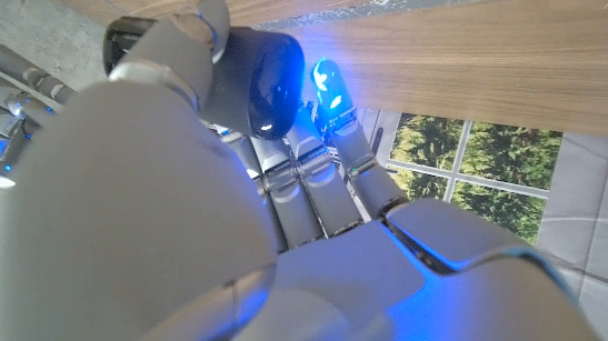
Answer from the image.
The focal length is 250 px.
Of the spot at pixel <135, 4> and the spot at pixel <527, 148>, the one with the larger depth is the spot at pixel <135, 4>.
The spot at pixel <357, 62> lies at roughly 36.9 centimetres from the camera.
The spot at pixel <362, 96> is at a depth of 47.8 centimetres.
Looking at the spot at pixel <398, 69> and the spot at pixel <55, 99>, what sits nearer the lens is the spot at pixel <55, 99>.
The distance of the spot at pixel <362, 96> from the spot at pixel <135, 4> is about 44.3 centimetres.
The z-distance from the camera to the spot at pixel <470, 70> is 29.2 centimetres.
